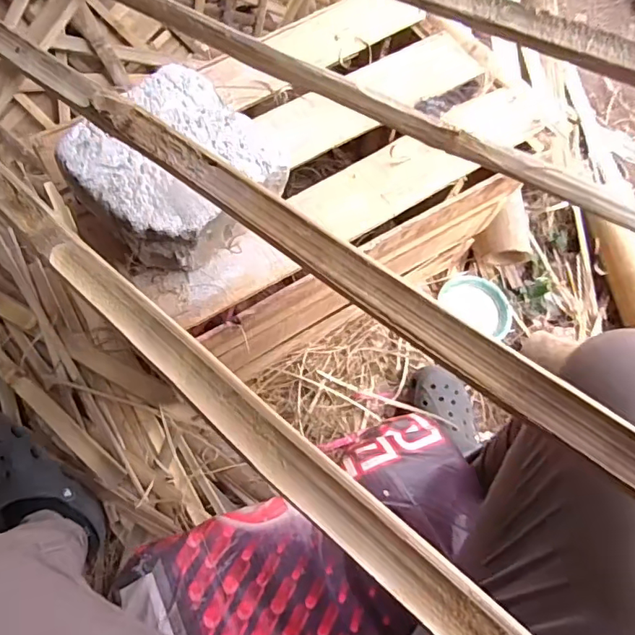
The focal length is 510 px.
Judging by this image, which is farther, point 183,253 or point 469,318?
point 469,318

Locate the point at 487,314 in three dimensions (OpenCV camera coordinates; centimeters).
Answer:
(30.1, -0.7, 98.9)

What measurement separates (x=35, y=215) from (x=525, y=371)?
0.955 ft

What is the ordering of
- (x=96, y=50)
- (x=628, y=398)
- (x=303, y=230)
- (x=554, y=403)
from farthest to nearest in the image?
1. (x=96, y=50)
2. (x=628, y=398)
3. (x=303, y=230)
4. (x=554, y=403)

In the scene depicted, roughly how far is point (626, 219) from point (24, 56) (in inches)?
15.73

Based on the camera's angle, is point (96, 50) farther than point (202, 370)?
Yes

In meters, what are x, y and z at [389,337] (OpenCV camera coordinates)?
(0.123, 0.036, 0.962)

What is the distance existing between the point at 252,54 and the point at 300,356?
0.616m

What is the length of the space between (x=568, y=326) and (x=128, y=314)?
912mm

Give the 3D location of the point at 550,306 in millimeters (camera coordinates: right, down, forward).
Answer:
(423, -22, 1030)

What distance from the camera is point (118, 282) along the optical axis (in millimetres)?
281

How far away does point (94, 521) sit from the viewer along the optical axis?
723 millimetres

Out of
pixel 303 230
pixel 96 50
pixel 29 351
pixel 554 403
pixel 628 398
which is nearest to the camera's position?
pixel 554 403

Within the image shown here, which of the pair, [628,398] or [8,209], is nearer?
[8,209]

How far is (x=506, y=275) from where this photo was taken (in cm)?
104.9

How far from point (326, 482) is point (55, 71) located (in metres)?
0.335

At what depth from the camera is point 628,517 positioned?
1.416 feet

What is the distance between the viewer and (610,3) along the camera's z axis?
132.1cm

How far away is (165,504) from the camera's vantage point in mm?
765

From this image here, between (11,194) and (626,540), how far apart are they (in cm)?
51.5

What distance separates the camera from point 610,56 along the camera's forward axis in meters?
0.296

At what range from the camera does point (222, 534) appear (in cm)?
55.6

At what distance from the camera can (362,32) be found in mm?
737
